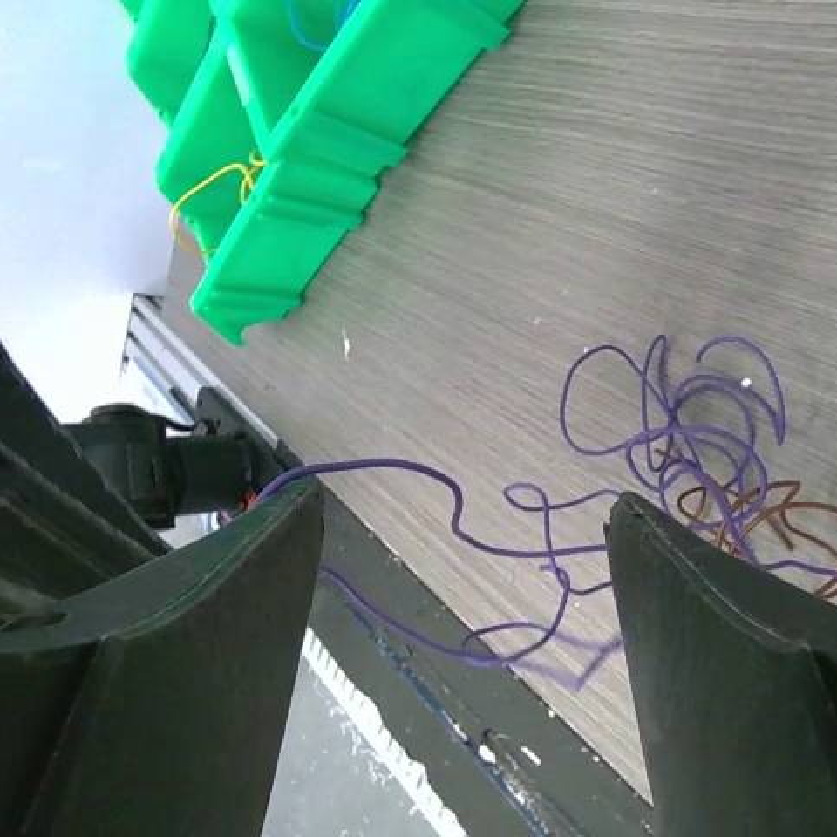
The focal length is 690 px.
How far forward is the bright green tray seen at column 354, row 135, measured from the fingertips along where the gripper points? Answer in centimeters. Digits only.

28.2

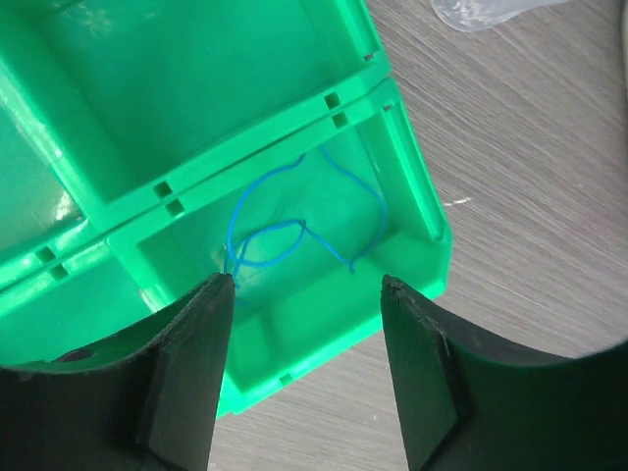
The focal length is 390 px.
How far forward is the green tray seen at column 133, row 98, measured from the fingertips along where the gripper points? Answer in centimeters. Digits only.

13.2

